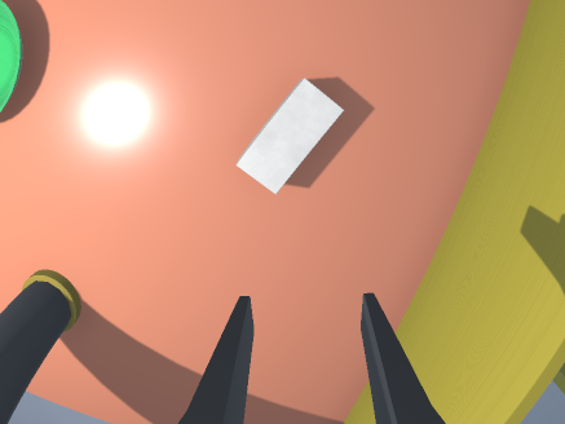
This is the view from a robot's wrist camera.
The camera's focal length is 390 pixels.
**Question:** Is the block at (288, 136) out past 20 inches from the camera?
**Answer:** no

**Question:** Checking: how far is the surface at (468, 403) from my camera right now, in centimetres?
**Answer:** 30.5 centimetres

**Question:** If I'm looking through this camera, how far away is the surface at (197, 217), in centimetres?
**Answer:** 43.9 centimetres

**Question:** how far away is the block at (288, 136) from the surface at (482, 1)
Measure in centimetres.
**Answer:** 29.0 centimetres

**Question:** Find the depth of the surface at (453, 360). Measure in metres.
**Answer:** 0.355 metres

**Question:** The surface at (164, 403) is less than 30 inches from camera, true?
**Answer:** yes

